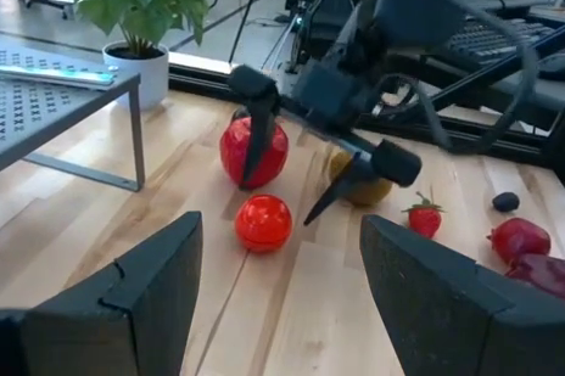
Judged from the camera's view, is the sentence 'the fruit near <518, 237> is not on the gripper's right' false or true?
false

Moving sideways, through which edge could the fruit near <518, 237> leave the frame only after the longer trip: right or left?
left

